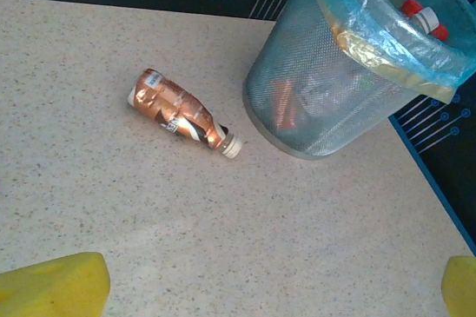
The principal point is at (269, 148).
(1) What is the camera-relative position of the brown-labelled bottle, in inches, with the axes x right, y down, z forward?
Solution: (-4.7, -1.9, 17.4)
